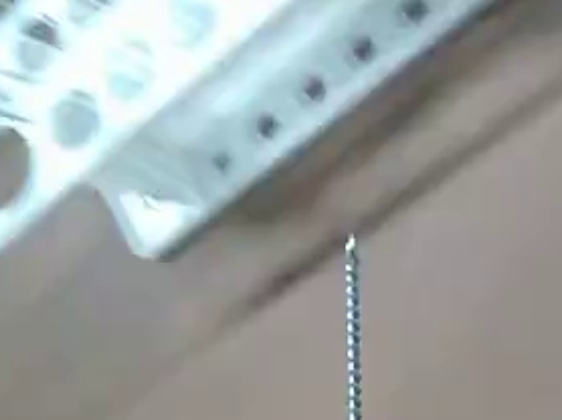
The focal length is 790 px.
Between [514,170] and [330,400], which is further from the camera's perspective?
[330,400]

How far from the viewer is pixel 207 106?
338 mm

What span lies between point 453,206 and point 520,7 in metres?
0.085

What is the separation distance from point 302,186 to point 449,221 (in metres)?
0.069

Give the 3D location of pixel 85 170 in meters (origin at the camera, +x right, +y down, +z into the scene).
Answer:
(-0.059, -0.012, 0.257)

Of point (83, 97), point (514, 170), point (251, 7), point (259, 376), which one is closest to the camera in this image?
point (251, 7)

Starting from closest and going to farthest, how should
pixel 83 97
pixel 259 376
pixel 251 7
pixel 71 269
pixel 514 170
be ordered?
1. pixel 251 7
2. pixel 83 97
3. pixel 514 170
4. pixel 259 376
5. pixel 71 269

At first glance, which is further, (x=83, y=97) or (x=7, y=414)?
(x=7, y=414)

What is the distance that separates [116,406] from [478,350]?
0.179 meters

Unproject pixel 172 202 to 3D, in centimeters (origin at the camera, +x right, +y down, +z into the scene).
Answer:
(-4.6, -0.3, 35.3)

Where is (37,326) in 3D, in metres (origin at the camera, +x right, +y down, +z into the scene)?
(-0.120, 0.059, 0.410)

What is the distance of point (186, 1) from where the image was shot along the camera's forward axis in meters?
0.251

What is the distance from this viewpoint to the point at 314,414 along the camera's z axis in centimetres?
33.5

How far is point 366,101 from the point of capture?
0.333 metres

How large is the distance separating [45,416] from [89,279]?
7.3 centimetres

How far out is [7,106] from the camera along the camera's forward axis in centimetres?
28.1

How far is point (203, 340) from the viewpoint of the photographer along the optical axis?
1.195 feet

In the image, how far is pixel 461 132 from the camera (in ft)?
1.033

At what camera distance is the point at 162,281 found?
377 mm

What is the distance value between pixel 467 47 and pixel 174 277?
169mm

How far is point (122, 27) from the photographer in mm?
264

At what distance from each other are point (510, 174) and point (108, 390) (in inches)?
8.53

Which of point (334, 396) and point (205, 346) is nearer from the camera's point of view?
point (334, 396)
